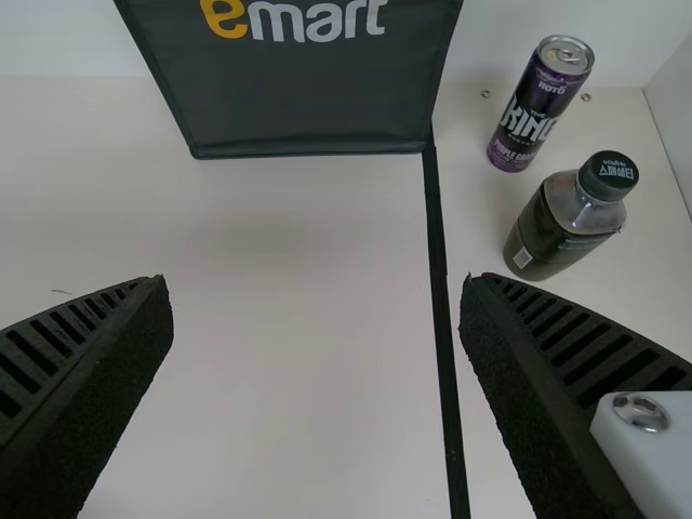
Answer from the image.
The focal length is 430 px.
The depth of the can at x=536, y=103 is 42.8 cm.
From the image, the width of the can at x=536, y=103 is estimated at 5.2 cm.
The span of the can at x=536, y=103 along its longest direction is 15.5 cm.
